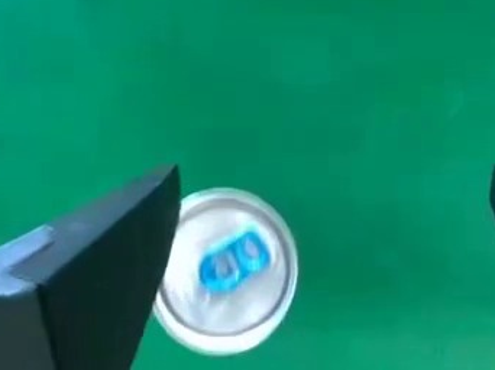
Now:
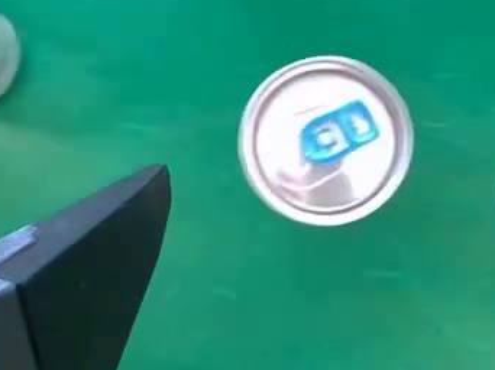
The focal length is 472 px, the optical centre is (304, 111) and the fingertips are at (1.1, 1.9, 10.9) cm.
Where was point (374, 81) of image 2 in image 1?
[262, 210]
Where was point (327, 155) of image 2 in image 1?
[224, 284]
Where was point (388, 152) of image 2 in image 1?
[279, 274]
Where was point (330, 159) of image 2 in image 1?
[227, 288]
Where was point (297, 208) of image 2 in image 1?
[202, 335]
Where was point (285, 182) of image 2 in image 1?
[190, 312]
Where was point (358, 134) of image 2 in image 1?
[250, 263]
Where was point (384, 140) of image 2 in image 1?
[272, 266]
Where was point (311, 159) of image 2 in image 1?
[210, 289]
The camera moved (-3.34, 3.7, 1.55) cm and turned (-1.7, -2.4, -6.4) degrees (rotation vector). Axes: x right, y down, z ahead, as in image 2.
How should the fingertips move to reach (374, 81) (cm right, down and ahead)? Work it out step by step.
Match in image 1: (262, 210)
Lens distortion: small
Corrected for the turn = (262, 210) rotated by (1.7, 2.4, 6.4) degrees = (272, 191)
Disparity in y = 191 - 81 = 110 px
Pixels from centre = 191 - 111 = 80 px
Depth = (focal length * move down - pixels from centre * move ahead) / disparity = (472 * 3.7 - 80 * 1.55) / 110 = (1746.4 - 124) / 110 = 1622.4 / 110 = 14.7 cm
Right of the camera = (x - centre x) * depth / focal length = (374 - 304) * 14.7 / 472 = 2.2 cm
Down from the camera = (y - centre y) * depth / focal length = (81 - 111) * 14.7 / 472 = -0.9 cm
Offset = (right, down, depth) - fingertips = (2.2, -0.9, 14.7) - (1.1, 1.9, 10.9) = (1.1, -2.8, 3.8) cm
Between the fingers? no
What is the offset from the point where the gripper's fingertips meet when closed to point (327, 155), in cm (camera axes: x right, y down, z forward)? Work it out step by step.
Match in image 1: (224, 284)
Lens distortion: small
Corrected for the turn = (224, 284) rotated by (1.7, 2.4, 6.4) degrees = (227, 258)
Disparity in y = 258 - 155 = 103 px
Pixels from centre = 258 - 111 = 147 px
Depth = (focal length * move down - pixels from centre * move ahead) / disparity = (472 * 3.7 - 147 * 1.55) / 103 = (1746.4 - 227.85) / 103 = 1518.55 / 103 = 14.7 cm
Right of the camera = (x - centre x) * depth / focal length = (327 - 304) * 14.7 / 472 = 0.7 cm
Down from the camera = (y - centre y) * depth / focal length = (155 - 111) * 14.7 / 472 = 1.4 cm
Offset = (right, down, depth) - fingertips = (0.7, 1.4, 14.7) - (1.1, 1.9, 10.9) = (-0.4, -0.5, 3.8) cm
Between the fingers? no
